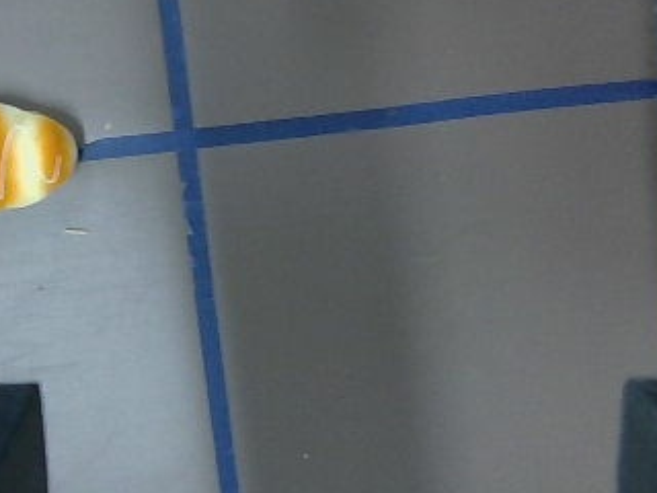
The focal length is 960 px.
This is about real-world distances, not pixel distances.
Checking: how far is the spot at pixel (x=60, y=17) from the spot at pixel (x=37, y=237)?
approx. 4.1 in
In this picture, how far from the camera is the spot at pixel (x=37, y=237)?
approx. 17.8 in
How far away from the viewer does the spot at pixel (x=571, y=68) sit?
approx. 18.3 in
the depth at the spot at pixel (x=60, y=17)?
approx. 16.8 in
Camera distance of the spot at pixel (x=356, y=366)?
approx. 19.3 in
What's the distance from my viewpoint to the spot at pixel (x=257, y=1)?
approx. 17.2 in
